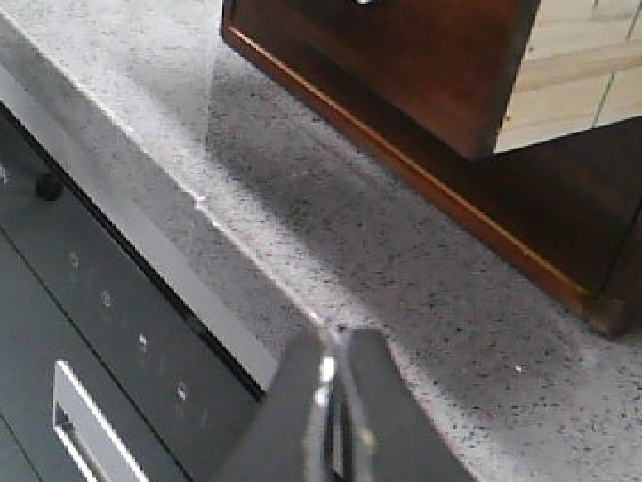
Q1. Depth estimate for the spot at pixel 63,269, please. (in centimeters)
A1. 57 centimeters, roughly.

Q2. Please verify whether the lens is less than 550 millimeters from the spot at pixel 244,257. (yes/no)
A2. Yes.

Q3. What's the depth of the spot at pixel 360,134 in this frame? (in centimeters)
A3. Somewhere near 50 centimeters.

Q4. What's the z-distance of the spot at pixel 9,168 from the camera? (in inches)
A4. Close to 23 inches.

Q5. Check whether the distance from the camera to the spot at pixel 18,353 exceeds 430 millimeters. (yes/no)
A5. Yes.

